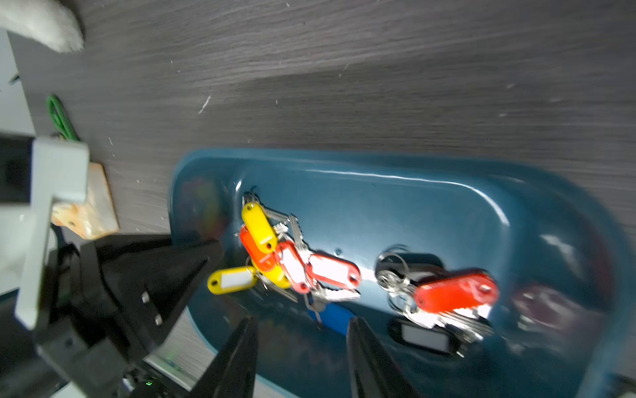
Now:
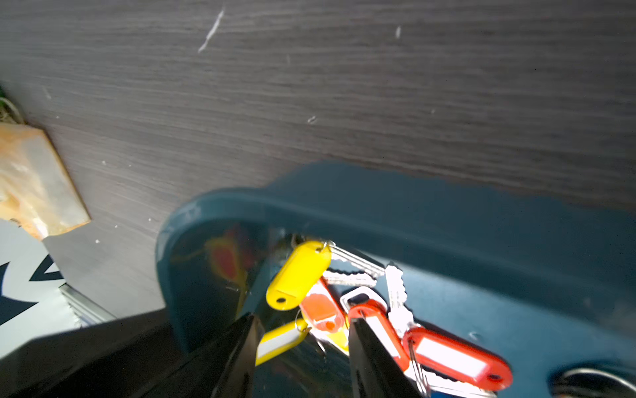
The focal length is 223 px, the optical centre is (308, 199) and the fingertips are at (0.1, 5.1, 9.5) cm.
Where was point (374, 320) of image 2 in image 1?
[287, 251]
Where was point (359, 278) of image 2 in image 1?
[279, 227]
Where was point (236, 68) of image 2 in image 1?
[216, 119]
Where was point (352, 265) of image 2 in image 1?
[274, 219]
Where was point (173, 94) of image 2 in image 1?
[184, 134]
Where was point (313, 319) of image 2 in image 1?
[257, 262]
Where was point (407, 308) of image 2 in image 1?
[304, 242]
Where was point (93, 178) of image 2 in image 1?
[127, 194]
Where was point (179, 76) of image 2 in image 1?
[188, 125]
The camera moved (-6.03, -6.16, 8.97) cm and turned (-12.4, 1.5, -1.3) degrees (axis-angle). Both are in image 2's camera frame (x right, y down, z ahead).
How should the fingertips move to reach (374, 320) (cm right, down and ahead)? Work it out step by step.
In image 1: (287, 251)
Lens distortion: small
Corrected for the turn = (287, 251) rotated by (12.4, -1.5, 1.3) degrees = (281, 201)
Disparity in y = 201 - 320 = -119 px
Pixels from centre = 201 - 199 = 2 px
Depth = (focal length × move down - pixels from centre × move ahead) / disparity = (223 × (-6.16) - 2 × 8.97) / (-119) = (-1373.68 - 17.94) / (-119) = -1391.62 / (-119) = 11.7 cm
Right of the camera ≈ 3.5 cm
Down from the camera ≈ 5.9 cm
From the fingertips = (right, down, depth) - fingertips = (3.5, 5.9, 11.7) - (0.1, 5.1, 9.5) = (3.4, 0.8, 2.2) cm
Between the fingers? no
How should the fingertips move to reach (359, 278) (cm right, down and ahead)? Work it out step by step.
In image 1: (279, 227)
Lens distortion: small
Corrected for the turn = (279, 227) rotated by (12.4, -1.5, 1.3) degrees = (273, 178)
Disparity in y = 178 - 278 = -100 px
Pixels from centre = 178 - 199 = -21 px
Depth = (focal length × move down - pixels from centre × move ahead) / disparity = (223 × (-6.16) - (-21) × 8.97) / (-100) = (-1373.68 - (-188.37)) / (-100) = -1185.31 / (-100) = 11.9 cm
Right of the camera ≈ 2.7 cm
Down from the camera ≈ 3.9 cm
From the fingertips = (right, down, depth) - fingertips = (2.7, 3.9, 11.9) - (0.1, 5.1, 9.5) = (2.6, -1.2, 2.4) cm
Between the fingers? no
